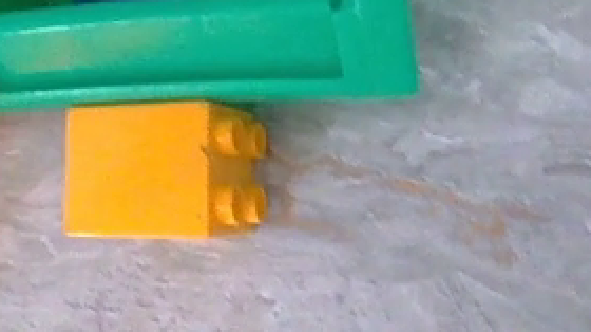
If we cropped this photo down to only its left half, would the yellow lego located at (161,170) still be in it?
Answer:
yes
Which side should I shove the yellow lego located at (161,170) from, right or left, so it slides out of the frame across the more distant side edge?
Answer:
left
